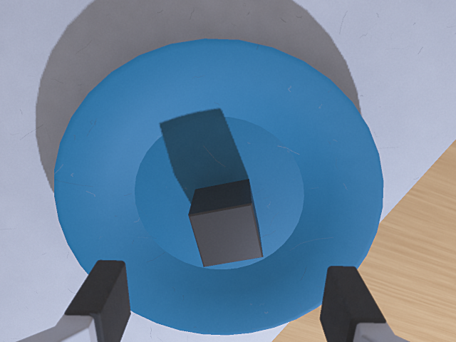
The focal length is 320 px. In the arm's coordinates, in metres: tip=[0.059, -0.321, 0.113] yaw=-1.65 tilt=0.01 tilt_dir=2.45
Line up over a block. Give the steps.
Block: pixel (225, 223)
Where the gripper would land: (228, 219)
Error right in the picture ≈ -0.002 m
Error up in the picture ≈ -0.002 m
Picture right, in the arm's axes = (cos(yaw), sin(yaw)) = (cos(-1.65), sin(-1.65)) = (-0.079, -0.997)
Picture up, in the arm's axes = (-sin(yaw), cos(yaw)) = (0.997, -0.079)
Move = error right × picture right + error up × picture up = -0.002 × (-0.079, -0.997) + (-0.002) × (0.997, -0.079) = (-0.002, 0.002) m
Target = tip + move = (0.059, -0.321) + (-0.002, 0.002) = (0.057, -0.319) m
Distance to move = √((-0.002)² + 0.002²) = 0.003 m
Lined up before moving (within 0.02 m)? 0.003 < 0.02, so yes
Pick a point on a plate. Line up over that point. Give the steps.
Plate: pixel (209, 140)
Where the gripper would land: (228, 219)
Error right in the picture ≈ -0.013 m
Error up in the picture ≈ 0.032 m
Picture right, in the arm's axes = (cos(yaw), sin(yaw)) = (cos(-1.65), sin(-1.65)) = (-0.079, -0.997)
Picture up, in the arm's axes = (-sin(yaw), cos(yaw)) = (0.997, -0.079)
Move = error right × picture right + error up × picture up = -0.013 × (-0.079, -0.997) + 0.032 × (0.997, -0.079) = (0.033, 0.010) m
Target = tip + move = (0.059, -0.321) + (0.033, 0.010) = (0.092, -0.311) m
Distance to move = √(0.033² + 0.010²) = 0.034 m
Lined up before moving (within 0.02 m)? 0.034 ≥ 0.02, so no
